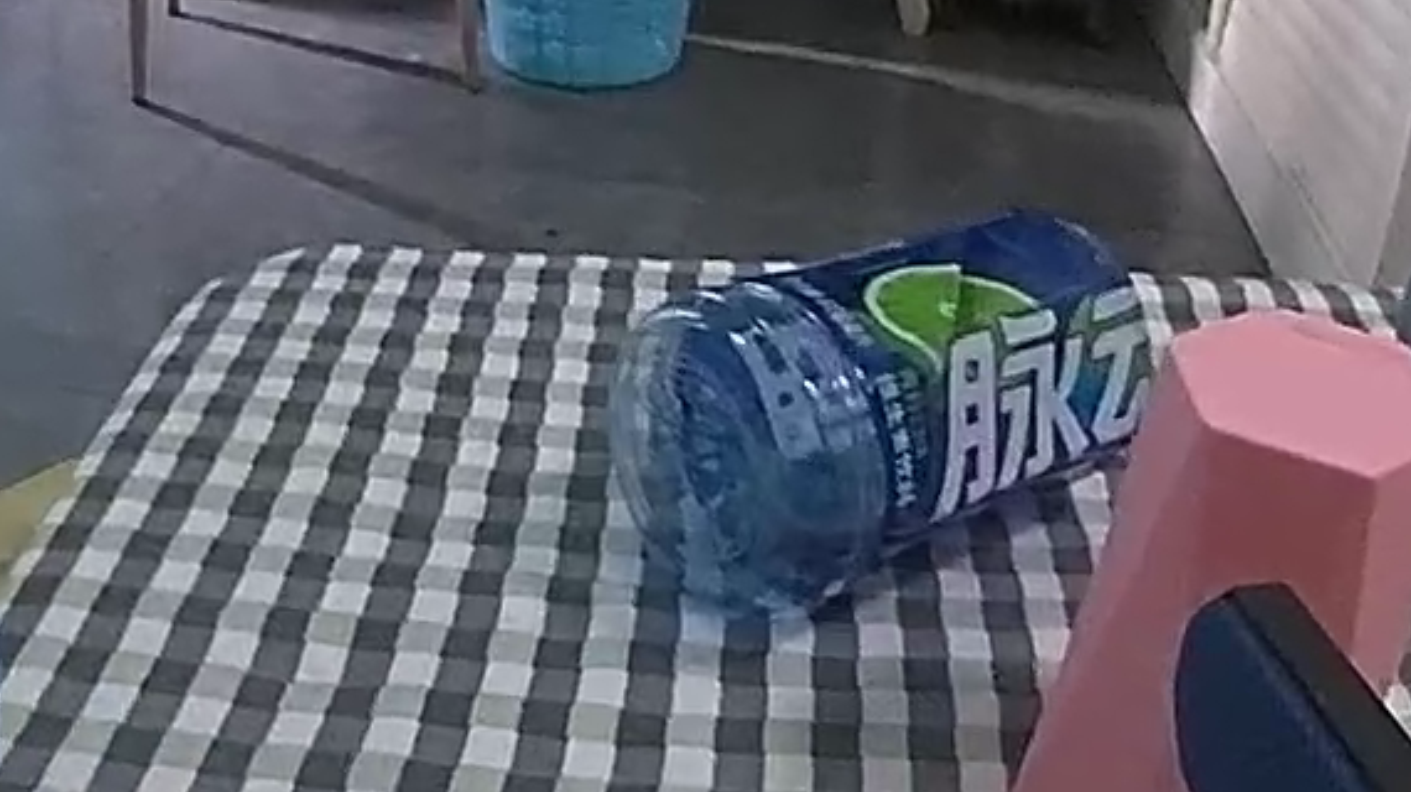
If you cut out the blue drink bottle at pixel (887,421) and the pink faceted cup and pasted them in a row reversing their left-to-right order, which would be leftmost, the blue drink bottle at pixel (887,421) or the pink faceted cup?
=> the pink faceted cup
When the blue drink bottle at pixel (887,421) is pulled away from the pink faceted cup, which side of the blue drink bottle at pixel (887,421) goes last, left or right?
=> right
